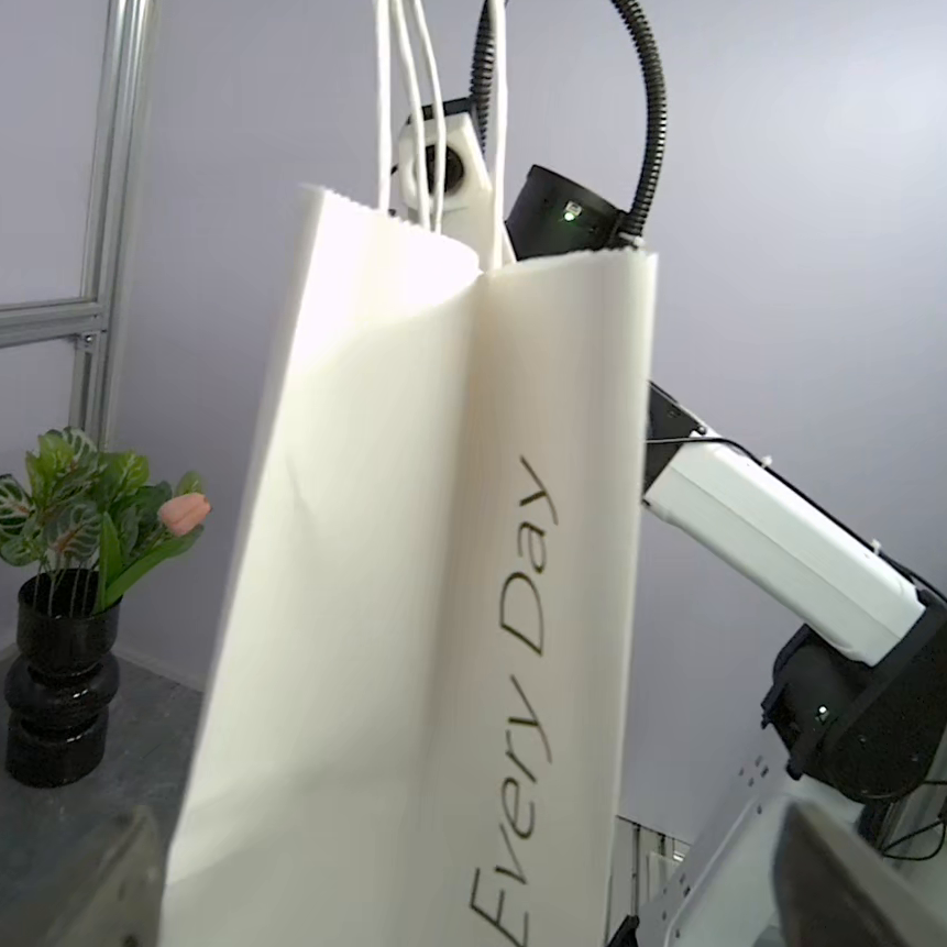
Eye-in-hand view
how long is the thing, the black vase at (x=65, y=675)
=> ~196 millimetres.
